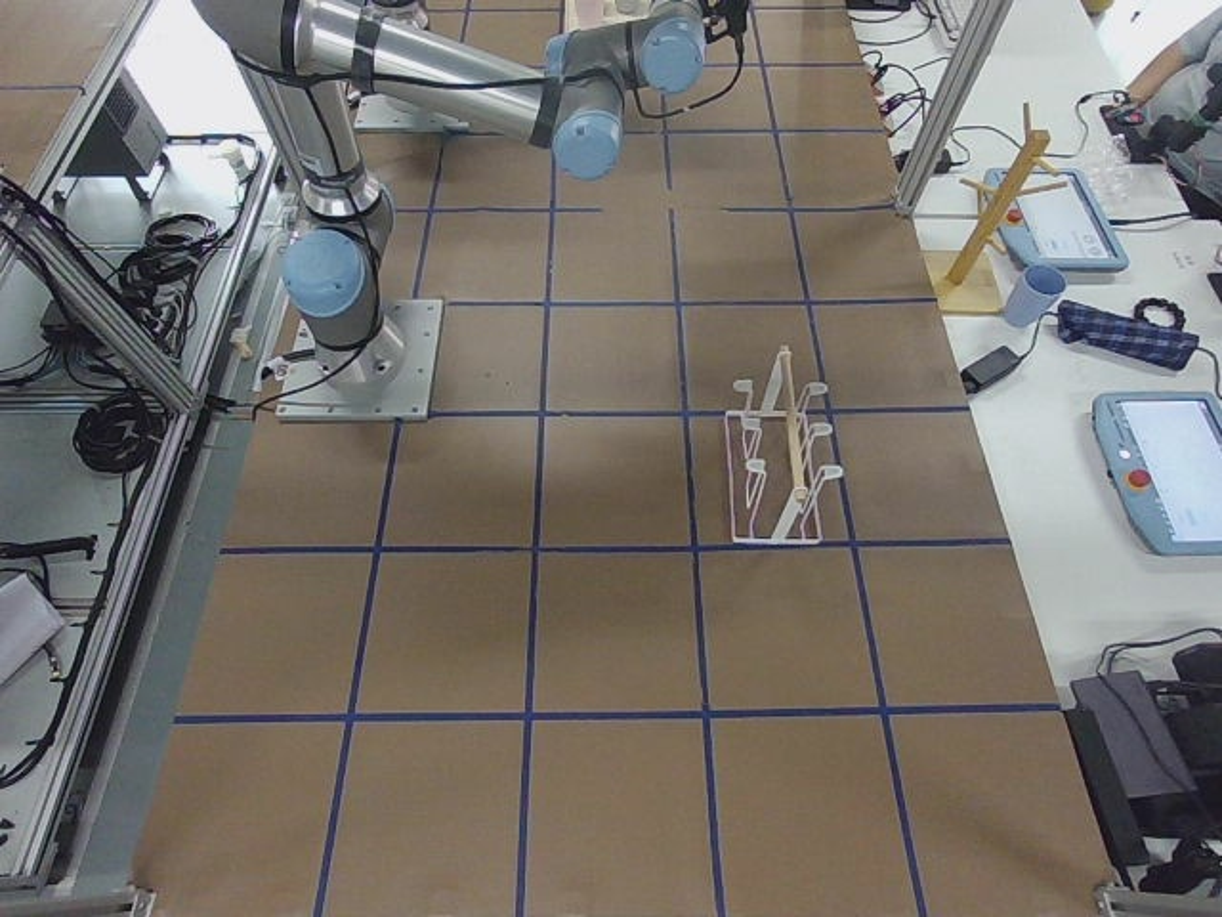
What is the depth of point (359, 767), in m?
0.913
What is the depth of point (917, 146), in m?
1.313
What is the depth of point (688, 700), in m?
0.952
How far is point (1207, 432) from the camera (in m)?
1.201
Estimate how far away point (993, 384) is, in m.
1.291
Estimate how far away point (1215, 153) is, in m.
1.762
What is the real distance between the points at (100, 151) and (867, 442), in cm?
244.7
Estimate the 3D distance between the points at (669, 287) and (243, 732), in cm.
97.8
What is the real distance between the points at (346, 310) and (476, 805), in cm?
71.5
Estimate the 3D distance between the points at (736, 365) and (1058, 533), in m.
0.591
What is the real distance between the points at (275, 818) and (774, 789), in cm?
63.1
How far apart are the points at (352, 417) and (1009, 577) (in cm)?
105.4
